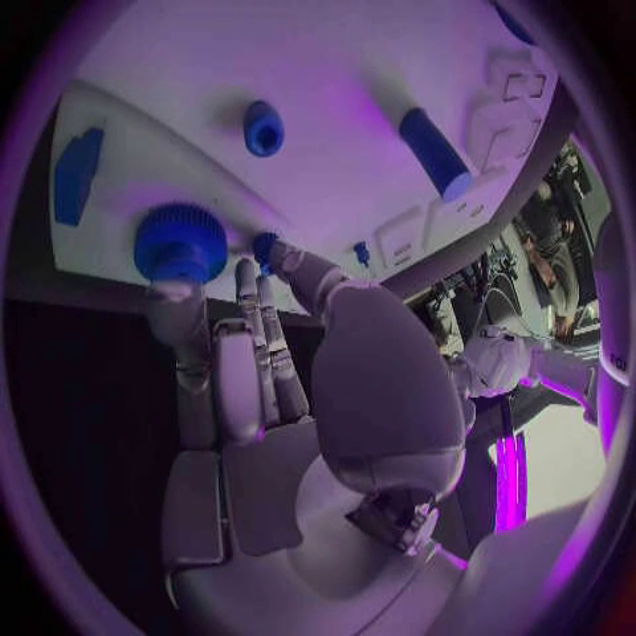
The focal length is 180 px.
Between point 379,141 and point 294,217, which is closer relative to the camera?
point 379,141

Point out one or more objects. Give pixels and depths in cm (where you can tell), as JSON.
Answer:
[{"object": "small blue ring", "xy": [264, 129]}, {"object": "blue gear", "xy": [179, 241], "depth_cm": 7.9}, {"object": "blue cylinder", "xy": [435, 151], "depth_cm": 5.2}]

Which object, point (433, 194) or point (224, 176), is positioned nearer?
point (224, 176)

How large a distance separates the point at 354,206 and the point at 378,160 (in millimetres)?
37

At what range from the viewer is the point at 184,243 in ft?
0.267

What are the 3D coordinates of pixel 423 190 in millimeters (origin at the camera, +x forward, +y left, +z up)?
(125, -98, 91)

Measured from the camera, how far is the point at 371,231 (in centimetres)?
16.5

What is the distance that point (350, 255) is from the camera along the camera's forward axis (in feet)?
0.637

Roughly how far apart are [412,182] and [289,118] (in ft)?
0.352

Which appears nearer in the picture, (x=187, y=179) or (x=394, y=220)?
(x=187, y=179)

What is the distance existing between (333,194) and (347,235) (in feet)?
0.172

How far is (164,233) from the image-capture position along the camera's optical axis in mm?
72

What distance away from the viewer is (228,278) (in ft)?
0.508

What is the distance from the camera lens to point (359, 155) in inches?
3.45

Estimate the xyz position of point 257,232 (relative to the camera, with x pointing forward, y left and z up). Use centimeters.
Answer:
(12.0, 4.0, 5.0)

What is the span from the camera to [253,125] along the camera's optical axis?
0.131 feet

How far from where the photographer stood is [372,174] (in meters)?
0.102
